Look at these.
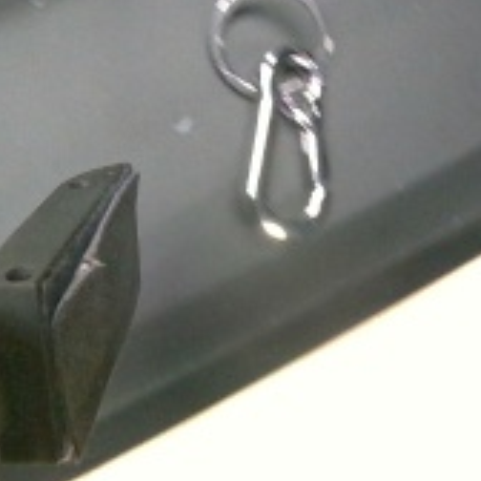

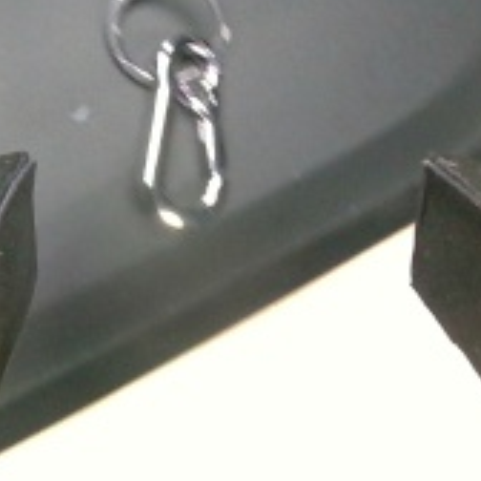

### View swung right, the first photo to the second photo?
Yes.

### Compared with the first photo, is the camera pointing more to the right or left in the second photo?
Right.

